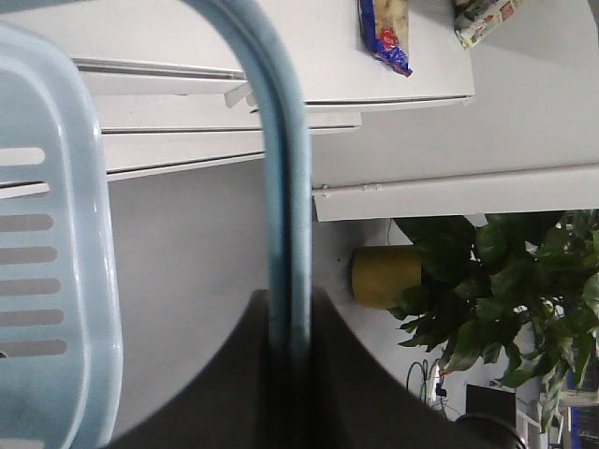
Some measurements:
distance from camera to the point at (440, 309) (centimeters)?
I'd estimate 176.3 cm.
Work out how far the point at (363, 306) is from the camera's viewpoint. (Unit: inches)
Estimated at 81.8 in.
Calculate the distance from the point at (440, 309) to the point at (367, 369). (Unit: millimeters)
Close to 1809 mm.
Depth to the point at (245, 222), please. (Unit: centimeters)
Its depth is about 151.6 cm.
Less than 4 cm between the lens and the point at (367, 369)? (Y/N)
N
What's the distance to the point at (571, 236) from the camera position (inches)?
Depth: 61.8 in.
